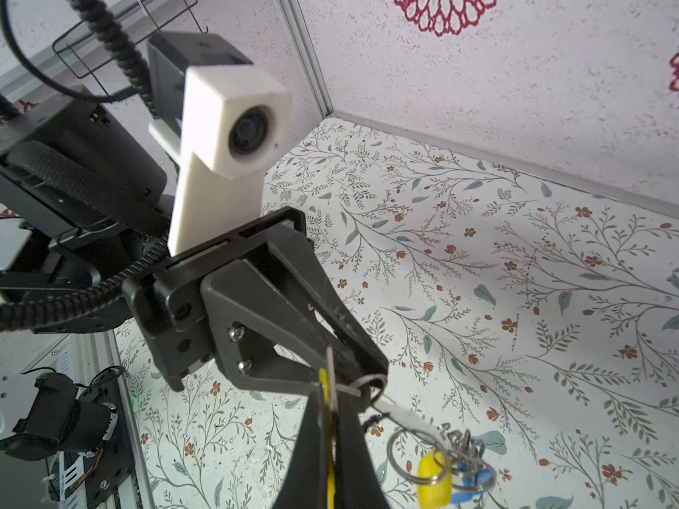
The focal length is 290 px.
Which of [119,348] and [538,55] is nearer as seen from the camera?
[538,55]

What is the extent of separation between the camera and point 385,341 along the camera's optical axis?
397 millimetres

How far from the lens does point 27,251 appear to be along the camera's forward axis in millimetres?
158

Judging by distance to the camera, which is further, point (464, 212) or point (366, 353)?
point (464, 212)

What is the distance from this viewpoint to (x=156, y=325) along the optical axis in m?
0.12

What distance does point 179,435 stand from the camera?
0.42 metres

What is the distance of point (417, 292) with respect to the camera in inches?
16.57

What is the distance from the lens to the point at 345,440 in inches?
2.84

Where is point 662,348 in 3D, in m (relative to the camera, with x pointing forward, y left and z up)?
(0.303, -0.331, -0.090)

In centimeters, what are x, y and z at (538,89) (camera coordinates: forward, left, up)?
(42.1, -29.2, 22.8)

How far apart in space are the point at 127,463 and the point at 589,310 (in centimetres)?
64.7

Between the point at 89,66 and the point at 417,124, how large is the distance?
62.1 cm

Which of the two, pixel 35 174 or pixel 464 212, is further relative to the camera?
pixel 464 212

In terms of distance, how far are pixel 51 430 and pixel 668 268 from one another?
0.78 metres

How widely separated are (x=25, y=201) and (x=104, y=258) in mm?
45

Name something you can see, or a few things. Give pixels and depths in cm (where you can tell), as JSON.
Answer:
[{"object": "blue tag", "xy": [478, 479]}, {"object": "yellow key tag", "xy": [326, 391], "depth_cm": 9.6}]

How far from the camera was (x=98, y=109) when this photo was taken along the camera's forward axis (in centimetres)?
14.7

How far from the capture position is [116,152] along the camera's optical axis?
0.500 feet
